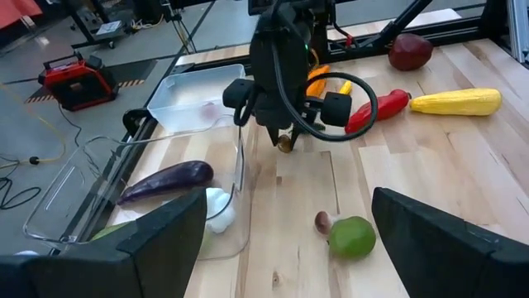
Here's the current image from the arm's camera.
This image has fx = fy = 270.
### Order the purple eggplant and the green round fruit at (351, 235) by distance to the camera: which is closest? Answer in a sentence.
Of the purple eggplant and the green round fruit at (351, 235), the camera is closer to the green round fruit.

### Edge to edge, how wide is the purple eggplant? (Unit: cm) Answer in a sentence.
To grasp the purple eggplant, the gripper must open about 3.7 cm.

